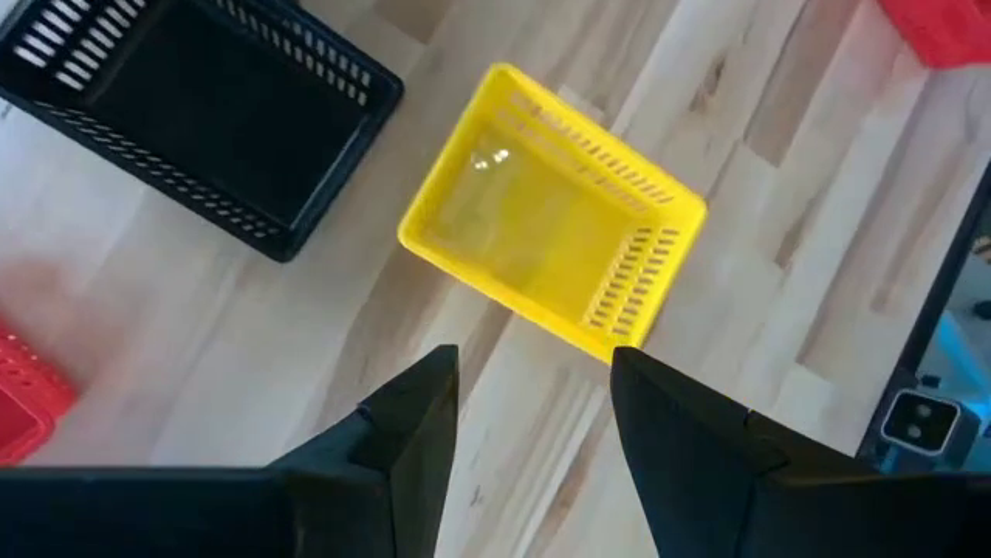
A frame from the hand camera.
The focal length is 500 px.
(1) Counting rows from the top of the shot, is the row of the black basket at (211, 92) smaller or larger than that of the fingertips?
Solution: smaller
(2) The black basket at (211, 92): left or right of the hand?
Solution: left
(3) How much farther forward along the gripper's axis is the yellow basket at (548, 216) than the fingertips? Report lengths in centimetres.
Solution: 23.6 cm
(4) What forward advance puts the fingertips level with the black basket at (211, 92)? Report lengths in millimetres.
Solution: 207 mm
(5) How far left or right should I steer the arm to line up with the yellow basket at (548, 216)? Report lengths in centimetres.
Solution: right: 2.2 cm
